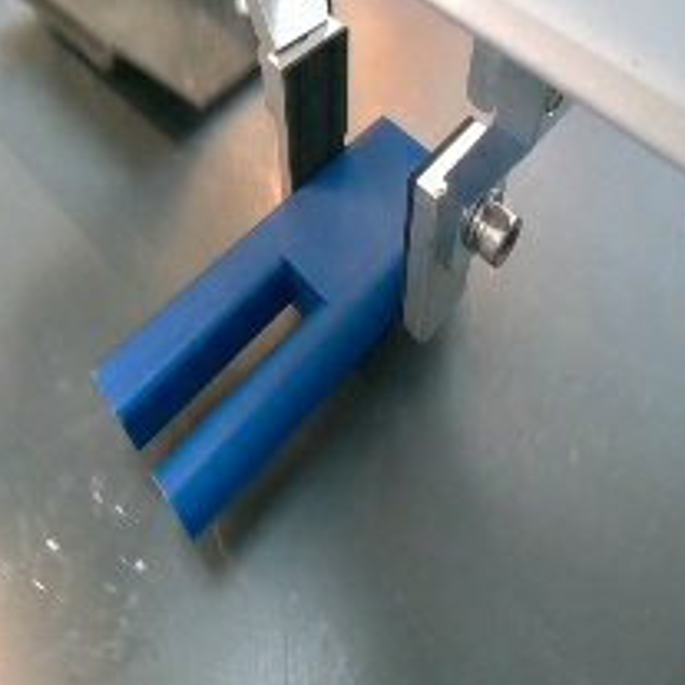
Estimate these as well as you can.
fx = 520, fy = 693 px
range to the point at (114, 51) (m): 0.17
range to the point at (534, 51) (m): 0.07
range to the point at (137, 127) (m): 0.21
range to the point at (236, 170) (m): 0.19
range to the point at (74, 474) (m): 0.14
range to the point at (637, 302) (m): 0.16
